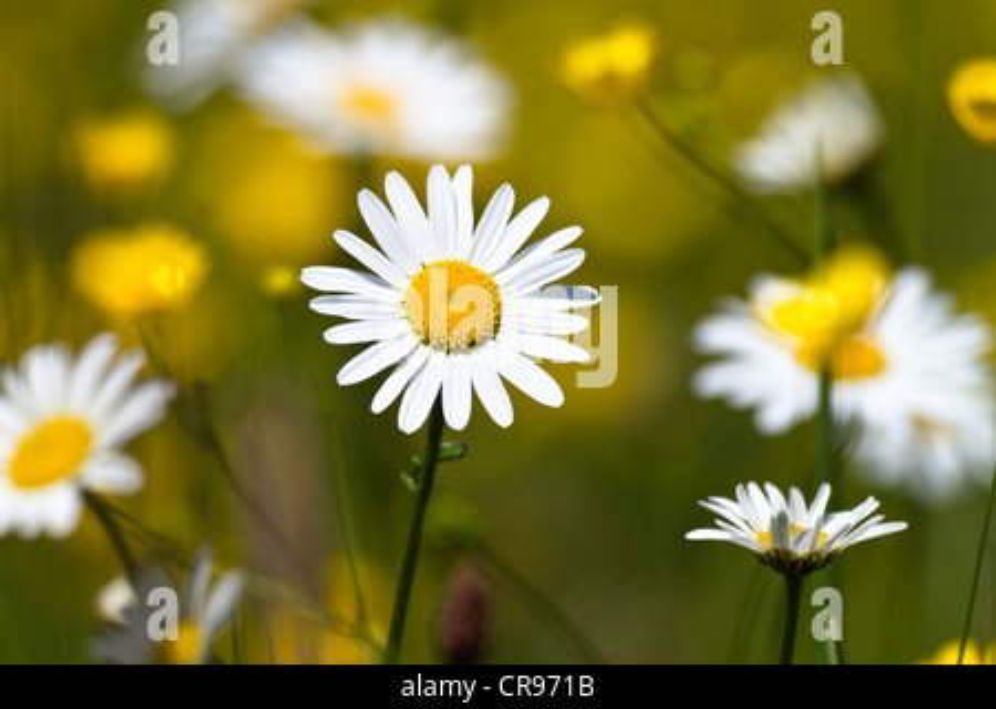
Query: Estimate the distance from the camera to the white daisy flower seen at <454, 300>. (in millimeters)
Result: 256 millimetres
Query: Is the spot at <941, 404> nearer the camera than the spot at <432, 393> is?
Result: no
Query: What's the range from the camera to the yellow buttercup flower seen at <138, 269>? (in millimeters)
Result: 351 millimetres
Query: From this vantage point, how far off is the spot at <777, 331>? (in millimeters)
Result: 350 millimetres
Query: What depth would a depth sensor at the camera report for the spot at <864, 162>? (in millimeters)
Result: 393 millimetres
